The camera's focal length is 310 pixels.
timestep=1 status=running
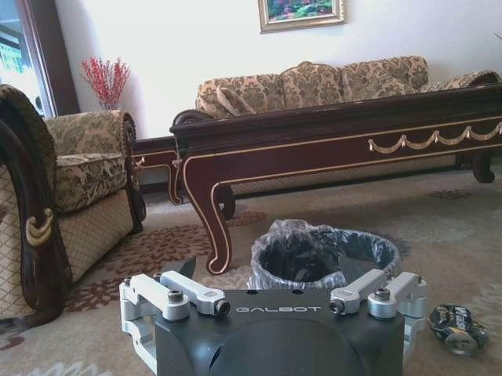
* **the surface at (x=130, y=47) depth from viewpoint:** 2.825 metres
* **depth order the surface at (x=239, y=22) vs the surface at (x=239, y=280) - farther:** the surface at (x=239, y=22)
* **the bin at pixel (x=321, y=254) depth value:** 0.589 metres
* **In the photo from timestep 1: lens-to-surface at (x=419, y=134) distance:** 1.002 metres
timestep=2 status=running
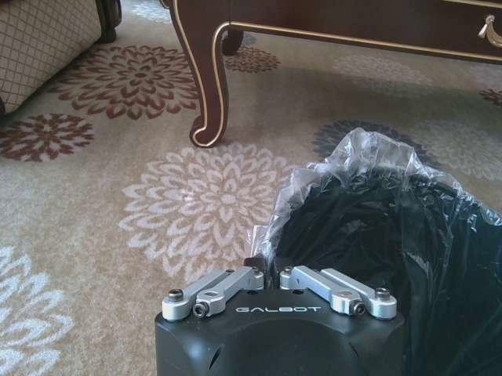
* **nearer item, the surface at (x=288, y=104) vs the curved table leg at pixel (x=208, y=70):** the curved table leg at pixel (x=208, y=70)
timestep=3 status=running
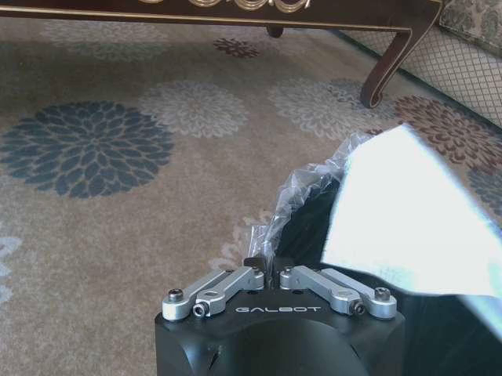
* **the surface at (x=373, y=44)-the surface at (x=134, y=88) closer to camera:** the surface at (x=134, y=88)
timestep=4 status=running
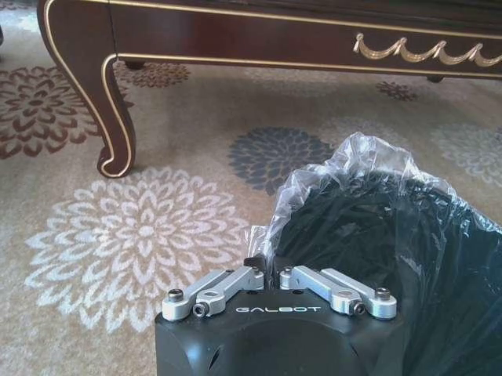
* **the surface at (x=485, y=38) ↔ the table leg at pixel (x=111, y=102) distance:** 0.885 metres
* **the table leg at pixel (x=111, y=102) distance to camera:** 0.659 metres
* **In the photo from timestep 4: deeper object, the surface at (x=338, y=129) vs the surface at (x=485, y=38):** the surface at (x=338, y=129)
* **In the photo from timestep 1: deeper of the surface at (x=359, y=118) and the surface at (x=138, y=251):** the surface at (x=138, y=251)
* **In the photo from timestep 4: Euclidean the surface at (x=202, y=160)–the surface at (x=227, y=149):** 0.096 metres
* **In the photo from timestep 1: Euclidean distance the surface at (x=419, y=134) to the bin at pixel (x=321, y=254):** 0.658 metres
